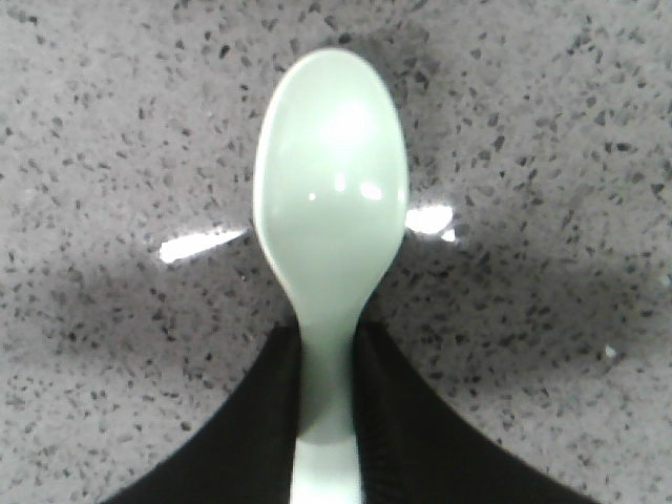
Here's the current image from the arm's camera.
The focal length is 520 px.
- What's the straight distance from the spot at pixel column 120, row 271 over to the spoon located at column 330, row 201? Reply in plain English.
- ~53 mm
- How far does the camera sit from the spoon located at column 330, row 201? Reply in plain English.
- Roughly 109 mm.
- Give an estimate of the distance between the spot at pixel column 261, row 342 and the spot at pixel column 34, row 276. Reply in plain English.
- I get 55 mm.
